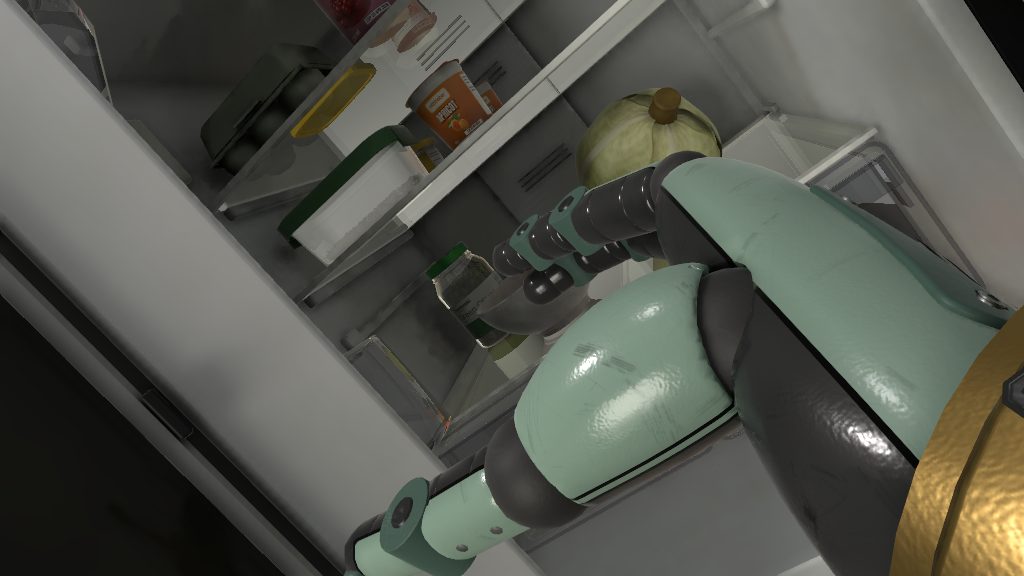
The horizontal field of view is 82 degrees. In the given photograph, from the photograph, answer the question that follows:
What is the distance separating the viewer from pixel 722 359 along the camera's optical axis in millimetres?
75

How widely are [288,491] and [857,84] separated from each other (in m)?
0.476

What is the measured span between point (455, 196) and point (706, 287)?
0.871 meters

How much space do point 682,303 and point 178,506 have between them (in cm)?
19.0

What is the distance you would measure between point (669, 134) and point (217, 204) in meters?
0.459

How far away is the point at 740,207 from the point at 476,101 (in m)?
0.504

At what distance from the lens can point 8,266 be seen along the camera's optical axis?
0.192 metres

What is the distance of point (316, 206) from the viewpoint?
59.1 centimetres

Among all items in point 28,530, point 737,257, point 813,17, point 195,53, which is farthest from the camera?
point 195,53

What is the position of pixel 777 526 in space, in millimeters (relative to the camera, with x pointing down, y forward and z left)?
(184, 453, -205)

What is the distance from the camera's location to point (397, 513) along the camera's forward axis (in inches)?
4.30

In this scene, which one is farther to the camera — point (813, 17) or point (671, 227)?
point (813, 17)

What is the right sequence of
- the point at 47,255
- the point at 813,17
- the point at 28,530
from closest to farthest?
the point at 28,530 < the point at 47,255 < the point at 813,17

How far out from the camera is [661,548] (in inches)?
20.61

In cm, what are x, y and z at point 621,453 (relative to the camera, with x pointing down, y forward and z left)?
(2.3, 8.0, -1.5)

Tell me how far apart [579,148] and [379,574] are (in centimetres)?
58.1

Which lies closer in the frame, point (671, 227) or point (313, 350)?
point (671, 227)

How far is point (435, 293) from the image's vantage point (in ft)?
2.970

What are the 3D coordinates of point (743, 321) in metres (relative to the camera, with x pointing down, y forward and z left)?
(0.004, 0.074, -0.029)

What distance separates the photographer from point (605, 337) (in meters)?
0.081

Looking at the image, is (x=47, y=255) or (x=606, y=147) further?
(x=606, y=147)

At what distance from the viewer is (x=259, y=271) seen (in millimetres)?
235

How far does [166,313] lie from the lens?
21.6 cm
